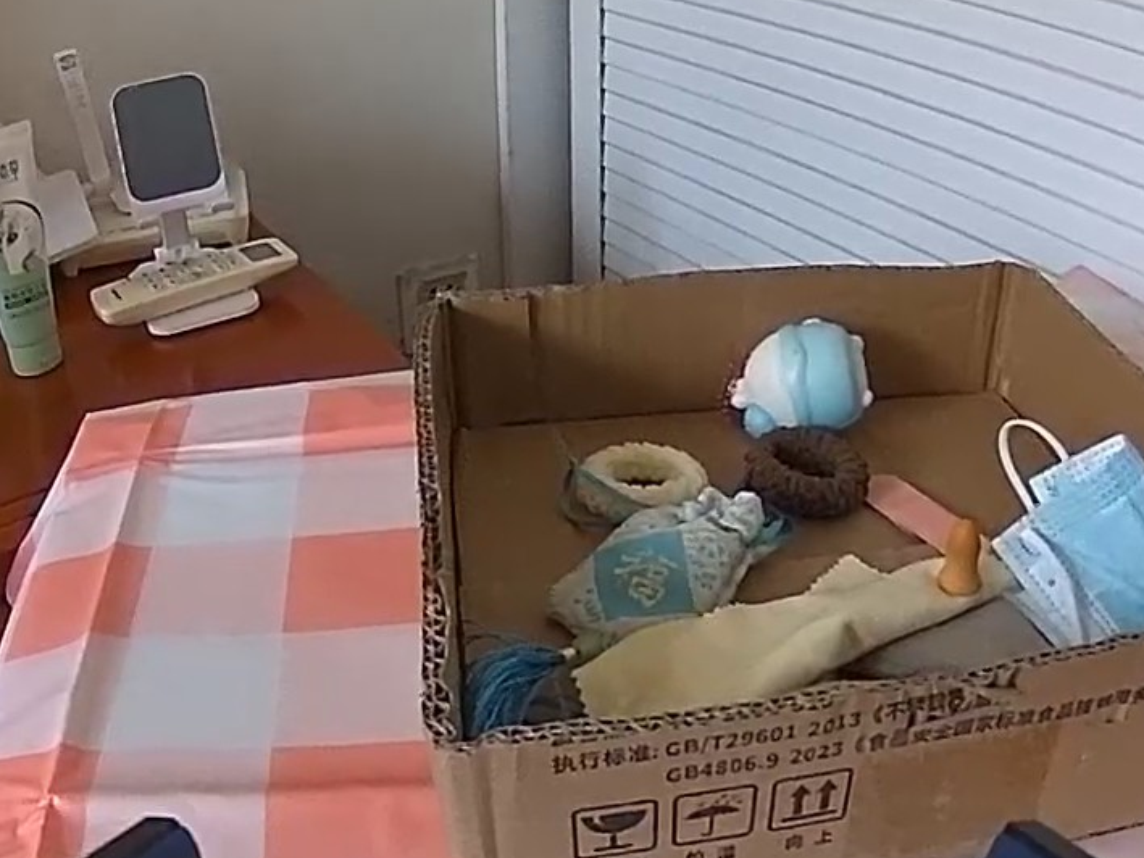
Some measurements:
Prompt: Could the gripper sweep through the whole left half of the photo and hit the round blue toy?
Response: no

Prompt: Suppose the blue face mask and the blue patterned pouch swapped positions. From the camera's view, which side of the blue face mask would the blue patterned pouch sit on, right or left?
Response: right

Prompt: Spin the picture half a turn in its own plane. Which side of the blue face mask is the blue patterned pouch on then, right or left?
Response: right

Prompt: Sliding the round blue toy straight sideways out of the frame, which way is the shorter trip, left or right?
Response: right

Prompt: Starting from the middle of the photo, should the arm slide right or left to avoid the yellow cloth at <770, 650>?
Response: left

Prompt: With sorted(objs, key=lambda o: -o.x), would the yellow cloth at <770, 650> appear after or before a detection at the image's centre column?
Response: before

